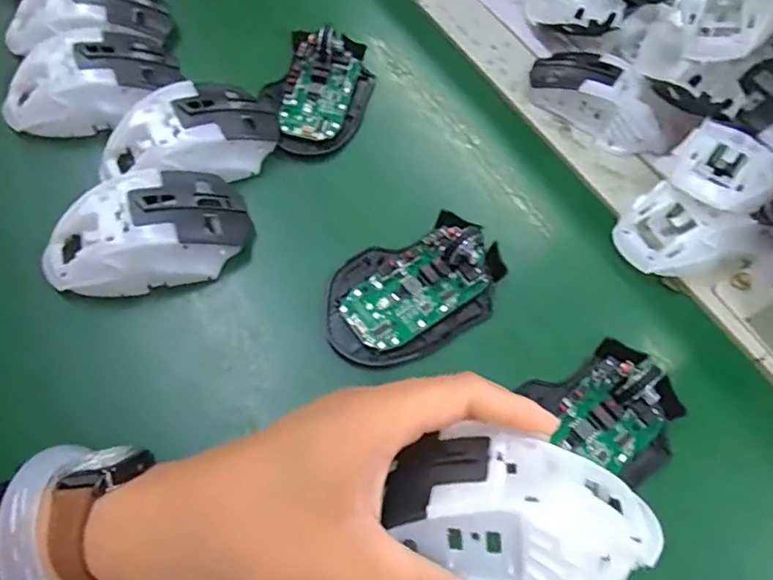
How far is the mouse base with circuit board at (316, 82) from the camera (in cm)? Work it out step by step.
Edges: (348, 37), (285, 152)
True size ≈ 9.4 cm
Size in the image = √((348 − 285)² + (152 − 37)²) = 131 px
Focal length ≈ 550 px
Depth = focal length × true size ÷ size in the image = 550 × 9.4 ÷ 131 = 39.5 cm
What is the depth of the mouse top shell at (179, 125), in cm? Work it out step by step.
Edges: (112, 132), (279, 134)
True size ≈ 10.7 cm
Size in the image = √((279 − 112)² + (134 − 132)²) = 167 px
Depth = focal length × true size ÷ size in the image = 550 × 10.7 ÷ 167 = 35.2 cm
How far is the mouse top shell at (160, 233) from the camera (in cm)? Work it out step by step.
Edges: (41, 257), (249, 213)
True size ≈ 12.3 cm
Size in the image = √((249 − 41)² + (257 − 213)²) = 213 px
Depth = focal length × true size ÷ size in the image = 550 × 12.3 ÷ 213 = 31.8 cm
